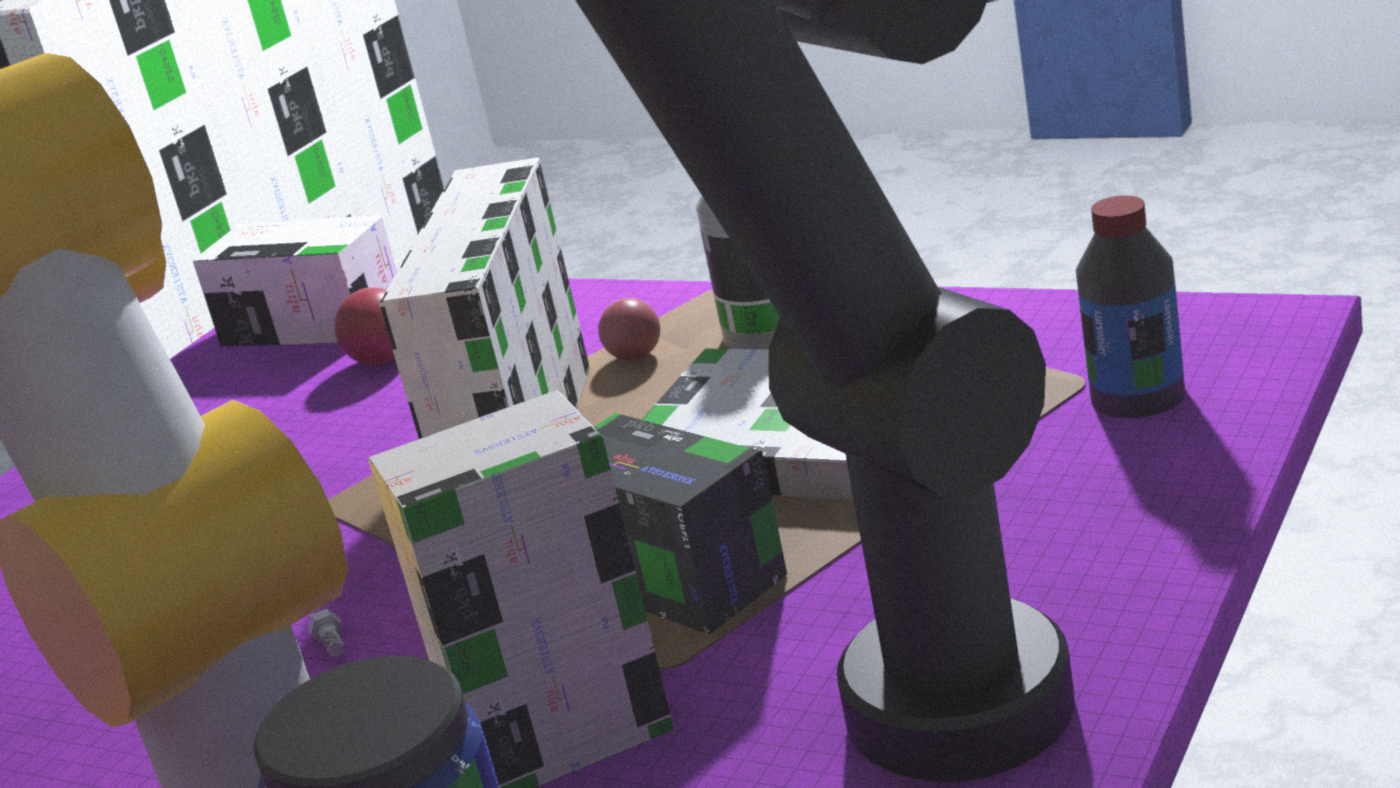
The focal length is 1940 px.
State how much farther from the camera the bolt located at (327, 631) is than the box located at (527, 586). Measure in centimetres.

18.3

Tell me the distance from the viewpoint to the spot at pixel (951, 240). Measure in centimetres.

333.9

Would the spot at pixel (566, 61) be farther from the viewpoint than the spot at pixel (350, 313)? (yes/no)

Yes.

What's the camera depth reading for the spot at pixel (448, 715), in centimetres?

72.2

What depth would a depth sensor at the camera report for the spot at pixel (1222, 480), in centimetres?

104.9

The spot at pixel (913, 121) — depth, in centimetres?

386.4

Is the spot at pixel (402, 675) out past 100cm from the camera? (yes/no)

No.

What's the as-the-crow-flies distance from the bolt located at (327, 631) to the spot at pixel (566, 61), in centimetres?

320.9

